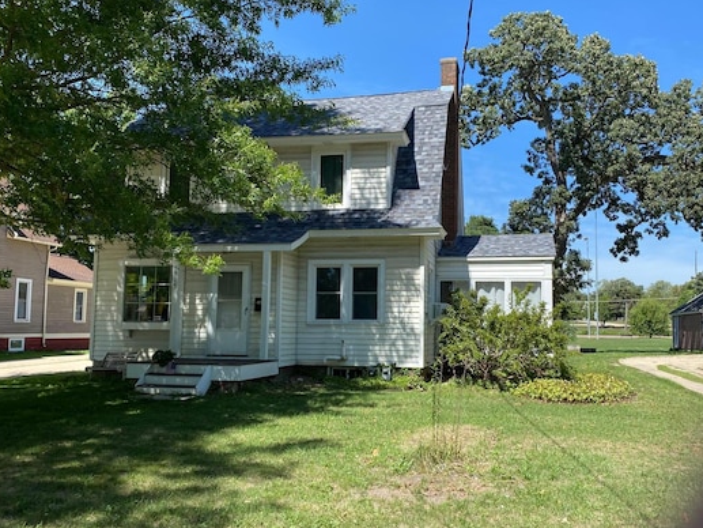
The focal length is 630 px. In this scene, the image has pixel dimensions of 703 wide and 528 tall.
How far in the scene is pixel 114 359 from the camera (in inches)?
618

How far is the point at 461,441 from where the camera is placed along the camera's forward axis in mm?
7614

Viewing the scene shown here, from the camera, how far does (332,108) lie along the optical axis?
17.1 metres

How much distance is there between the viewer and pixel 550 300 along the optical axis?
16.0 metres

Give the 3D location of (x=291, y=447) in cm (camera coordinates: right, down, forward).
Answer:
(-73, 225, 781)

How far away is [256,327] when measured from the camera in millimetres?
15184

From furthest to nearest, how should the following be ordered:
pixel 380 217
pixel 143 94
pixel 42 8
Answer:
pixel 380 217, pixel 143 94, pixel 42 8

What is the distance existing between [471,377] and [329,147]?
652 cm

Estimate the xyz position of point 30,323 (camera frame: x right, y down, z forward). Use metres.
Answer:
(-13.58, 2.51, 27.34)

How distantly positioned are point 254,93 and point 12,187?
4.53 m

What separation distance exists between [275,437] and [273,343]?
20.5ft

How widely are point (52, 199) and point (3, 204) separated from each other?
2.65m

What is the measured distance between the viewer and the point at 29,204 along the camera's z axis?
990 centimetres

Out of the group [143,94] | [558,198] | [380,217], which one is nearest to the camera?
[143,94]

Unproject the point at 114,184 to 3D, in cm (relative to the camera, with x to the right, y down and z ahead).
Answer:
(-324, -109, 881)

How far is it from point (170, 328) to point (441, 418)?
8256 millimetres

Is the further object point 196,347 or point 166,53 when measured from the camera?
point 196,347

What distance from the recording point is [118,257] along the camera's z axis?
16.3 metres

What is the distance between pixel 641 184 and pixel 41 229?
86.2 ft

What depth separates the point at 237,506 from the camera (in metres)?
5.46

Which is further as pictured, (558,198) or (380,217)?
(558,198)

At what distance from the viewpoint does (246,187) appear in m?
10.3

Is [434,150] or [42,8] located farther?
[434,150]
